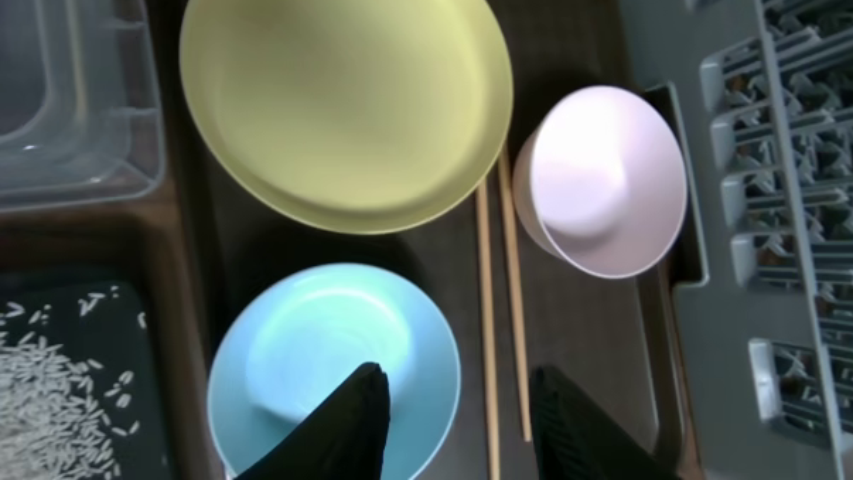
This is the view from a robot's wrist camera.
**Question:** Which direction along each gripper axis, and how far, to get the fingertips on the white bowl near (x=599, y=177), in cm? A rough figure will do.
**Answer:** right by 10 cm, down by 4 cm and forward by 24 cm

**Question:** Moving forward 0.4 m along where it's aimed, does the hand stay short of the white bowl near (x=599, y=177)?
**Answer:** no

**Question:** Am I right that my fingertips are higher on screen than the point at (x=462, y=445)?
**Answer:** yes

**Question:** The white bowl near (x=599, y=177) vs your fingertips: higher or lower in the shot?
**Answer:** higher

